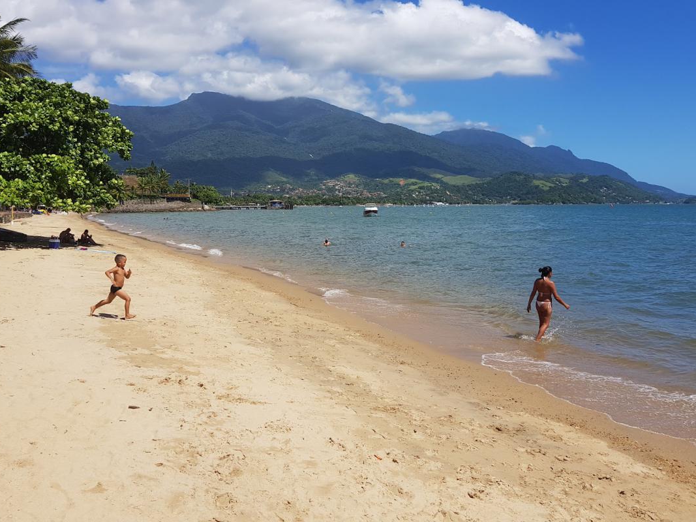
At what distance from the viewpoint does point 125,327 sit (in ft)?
30.9

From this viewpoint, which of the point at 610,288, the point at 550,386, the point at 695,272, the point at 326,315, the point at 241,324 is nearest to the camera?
the point at 550,386

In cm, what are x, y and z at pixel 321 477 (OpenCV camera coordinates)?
(-25, 198, 481)

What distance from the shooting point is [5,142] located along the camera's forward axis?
1924 centimetres

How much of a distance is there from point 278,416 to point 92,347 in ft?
11.7

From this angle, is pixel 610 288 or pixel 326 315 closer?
pixel 326 315

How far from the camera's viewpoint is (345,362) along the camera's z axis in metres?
9.16

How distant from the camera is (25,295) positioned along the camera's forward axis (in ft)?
36.6

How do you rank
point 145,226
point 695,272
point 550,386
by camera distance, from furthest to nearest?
point 145,226 > point 695,272 > point 550,386

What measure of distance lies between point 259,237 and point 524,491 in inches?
1613

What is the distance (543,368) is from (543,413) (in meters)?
2.52

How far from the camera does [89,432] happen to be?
503 centimetres

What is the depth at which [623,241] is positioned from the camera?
4664 centimetres

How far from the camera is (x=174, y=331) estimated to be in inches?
380

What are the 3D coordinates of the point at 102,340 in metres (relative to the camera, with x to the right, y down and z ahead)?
(-3.91, 1.27, 8.25)

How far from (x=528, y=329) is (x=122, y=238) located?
3200cm

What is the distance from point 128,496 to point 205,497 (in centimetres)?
60

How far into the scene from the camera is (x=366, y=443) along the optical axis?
561 centimetres

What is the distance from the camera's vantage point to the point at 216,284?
55.4 feet

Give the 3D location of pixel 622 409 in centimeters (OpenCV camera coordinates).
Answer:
(409, 221, 799)

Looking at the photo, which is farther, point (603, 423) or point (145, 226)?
point (145, 226)

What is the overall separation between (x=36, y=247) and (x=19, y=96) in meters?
6.02

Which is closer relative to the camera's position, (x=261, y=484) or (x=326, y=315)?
(x=261, y=484)
